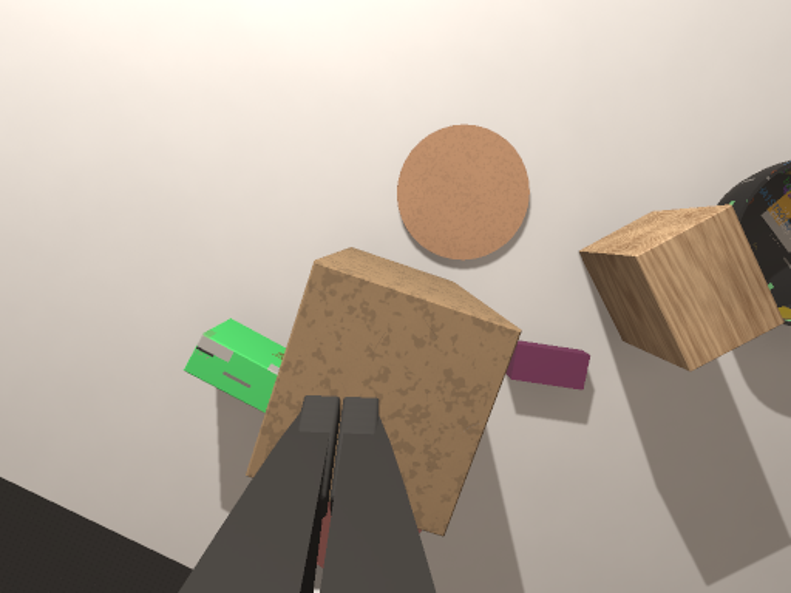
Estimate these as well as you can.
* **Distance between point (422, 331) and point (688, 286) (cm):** 18.4
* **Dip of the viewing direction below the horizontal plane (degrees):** 83
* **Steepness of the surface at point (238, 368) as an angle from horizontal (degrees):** 0
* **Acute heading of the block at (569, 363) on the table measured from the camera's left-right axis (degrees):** 9
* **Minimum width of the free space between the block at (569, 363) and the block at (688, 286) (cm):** 2.9
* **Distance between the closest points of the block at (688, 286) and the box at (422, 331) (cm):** 9.2
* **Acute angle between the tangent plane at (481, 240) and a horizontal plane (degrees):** 0
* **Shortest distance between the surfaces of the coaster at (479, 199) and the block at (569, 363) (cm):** 6.5
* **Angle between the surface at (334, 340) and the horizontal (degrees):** 0
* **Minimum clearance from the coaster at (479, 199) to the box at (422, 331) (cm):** 1.4
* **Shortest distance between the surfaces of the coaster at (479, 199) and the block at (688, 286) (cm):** 4.7
